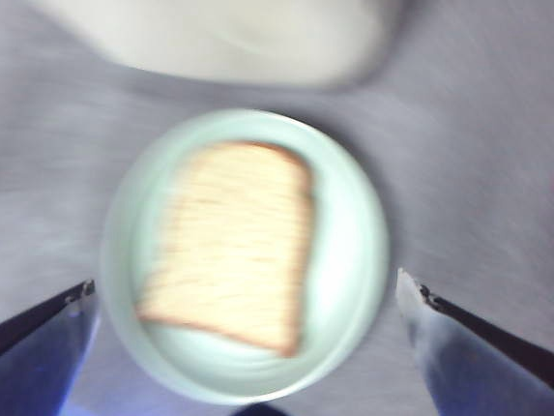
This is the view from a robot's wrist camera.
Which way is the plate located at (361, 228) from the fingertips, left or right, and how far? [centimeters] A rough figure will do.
Roughly 7cm to the right for the plate located at (361, 228).

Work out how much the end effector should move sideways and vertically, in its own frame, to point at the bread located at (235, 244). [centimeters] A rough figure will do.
The sideways and vertical offset from the gripper's axis to the bread located at (235, 244) is 1cm to the left and 6cm down.

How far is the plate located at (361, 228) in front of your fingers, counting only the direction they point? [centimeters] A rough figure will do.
The plate located at (361, 228): 14cm.

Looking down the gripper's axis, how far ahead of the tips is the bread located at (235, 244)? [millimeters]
About 154mm along the axis.

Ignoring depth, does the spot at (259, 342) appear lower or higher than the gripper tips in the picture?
The spot at (259, 342) is lower in the picture.

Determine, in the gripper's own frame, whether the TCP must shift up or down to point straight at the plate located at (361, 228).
In the gripper frame, pointing straight at the plate located at (361, 228) requires the gripper to move down.

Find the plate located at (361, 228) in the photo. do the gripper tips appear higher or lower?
The gripper tips are lower in the photo.

